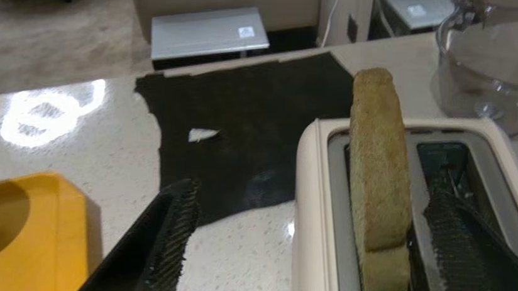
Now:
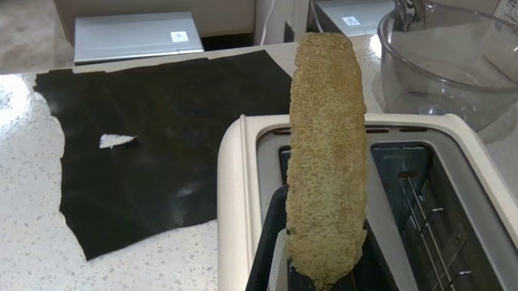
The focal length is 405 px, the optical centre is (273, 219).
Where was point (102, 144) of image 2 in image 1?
[190, 138]
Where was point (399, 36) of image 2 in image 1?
[459, 35]
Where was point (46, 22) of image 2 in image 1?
[125, 21]
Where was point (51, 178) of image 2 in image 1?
[152, 165]
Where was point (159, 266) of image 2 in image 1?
[239, 239]
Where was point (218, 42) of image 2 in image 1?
[283, 36]
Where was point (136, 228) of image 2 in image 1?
[220, 208]
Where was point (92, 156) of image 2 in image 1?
[183, 147]
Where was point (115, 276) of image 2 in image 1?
[204, 245]
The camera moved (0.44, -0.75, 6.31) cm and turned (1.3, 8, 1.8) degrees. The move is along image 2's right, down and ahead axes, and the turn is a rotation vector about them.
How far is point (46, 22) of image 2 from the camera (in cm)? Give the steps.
Same point in image 1: (125, 21)
Lens distortion: small
Corrected for the turn = (125, 21) rotated by (-1.3, -8, -1.8) degrees = (53, 26)
Shift in x = 53 − 46 = 7 px, too small to triangulate
Depth ≈ 226.0 cm
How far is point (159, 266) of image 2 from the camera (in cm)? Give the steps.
Same point in image 1: (239, 239)
Lens distortion: small
Corrected for the turn = (239, 239) rotated by (-1.3, -8, -1.8) degrees = (182, 251)
Shift in x = 182 − 159 = 23 px
Pixels from centre = 182 − 273 = -91 px
Depth = (focal length × move right − pixels from centre × move ahead) ÷ shift = (405 × 0.44 − (-91) × 6.31) ÷ 23 = (178.2 − (-574.21)) ÷ 23 = 752.41 ÷ 23 = 32.7 cm
